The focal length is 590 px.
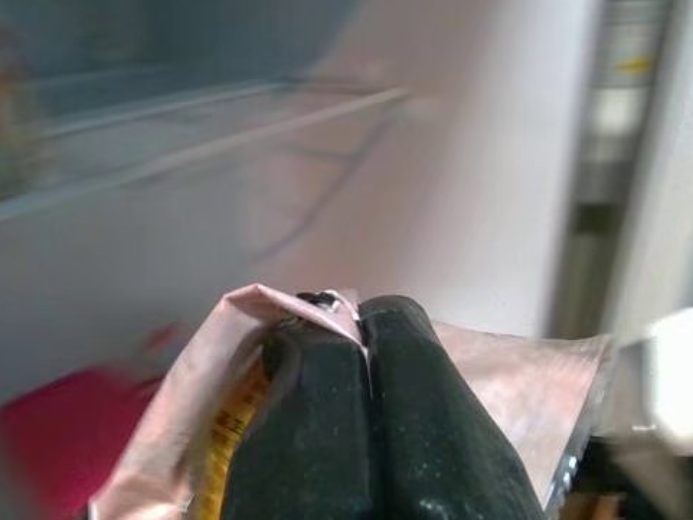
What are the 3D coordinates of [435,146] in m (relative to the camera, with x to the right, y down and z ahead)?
(0.057, -0.073, 0.383)

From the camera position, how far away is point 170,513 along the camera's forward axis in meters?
0.090

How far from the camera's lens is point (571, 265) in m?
0.373

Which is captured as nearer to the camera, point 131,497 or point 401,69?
point 131,497

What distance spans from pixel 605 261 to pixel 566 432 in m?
0.286

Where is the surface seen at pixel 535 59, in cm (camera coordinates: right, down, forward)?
(10.5, -11.2, 33.3)

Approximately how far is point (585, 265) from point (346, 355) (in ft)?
1.077

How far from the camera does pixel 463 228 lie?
0.395 meters

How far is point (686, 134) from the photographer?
0.292 metres

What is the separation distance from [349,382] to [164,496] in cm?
4.2

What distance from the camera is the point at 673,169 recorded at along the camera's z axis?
0.302 meters

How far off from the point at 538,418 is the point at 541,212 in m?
0.287

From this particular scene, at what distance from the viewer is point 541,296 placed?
387mm

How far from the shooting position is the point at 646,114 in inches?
12.35

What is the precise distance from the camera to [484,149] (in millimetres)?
367

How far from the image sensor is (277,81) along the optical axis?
421 millimetres

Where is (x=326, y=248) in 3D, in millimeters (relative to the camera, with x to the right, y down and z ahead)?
(-16, -9, 461)

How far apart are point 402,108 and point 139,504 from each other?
13.06 inches

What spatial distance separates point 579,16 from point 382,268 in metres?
0.209

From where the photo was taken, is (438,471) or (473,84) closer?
(438,471)

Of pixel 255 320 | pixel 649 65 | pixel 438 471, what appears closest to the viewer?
pixel 438 471

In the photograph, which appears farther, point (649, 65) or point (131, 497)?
point (649, 65)

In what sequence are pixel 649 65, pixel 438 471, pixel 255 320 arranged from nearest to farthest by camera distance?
pixel 438 471
pixel 255 320
pixel 649 65
